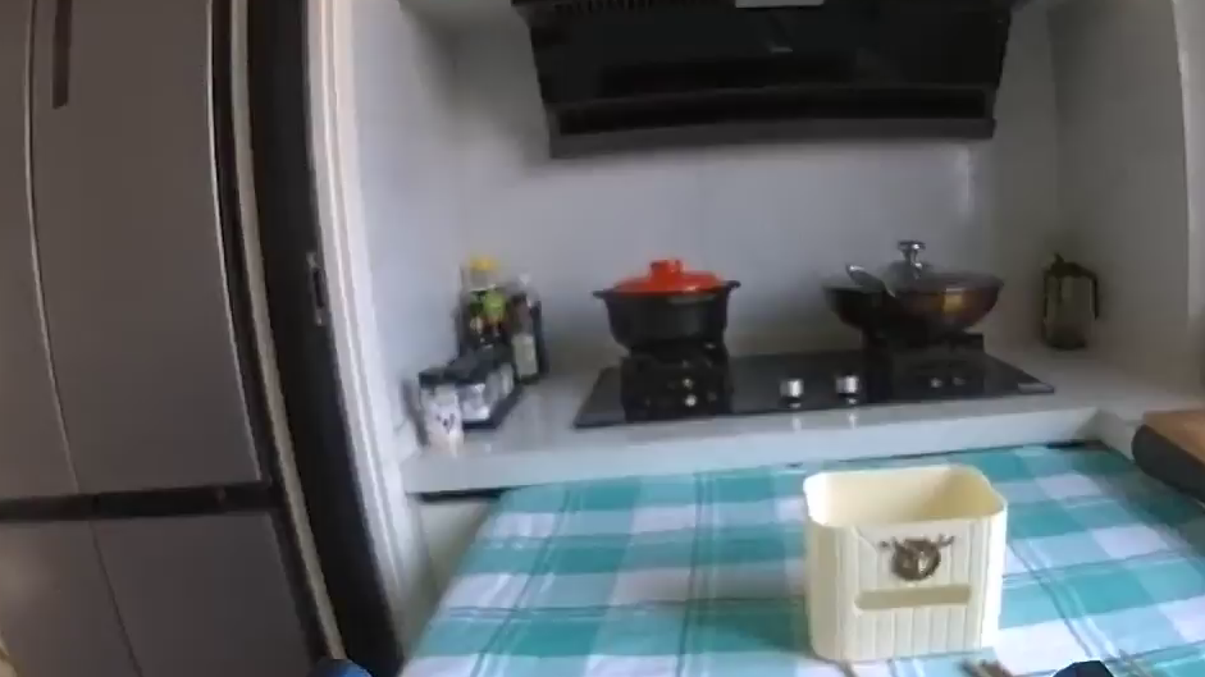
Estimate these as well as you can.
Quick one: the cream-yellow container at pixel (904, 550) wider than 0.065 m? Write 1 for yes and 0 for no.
1
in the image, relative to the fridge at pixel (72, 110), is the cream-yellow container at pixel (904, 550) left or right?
right
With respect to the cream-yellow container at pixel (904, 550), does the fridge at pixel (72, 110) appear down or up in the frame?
up
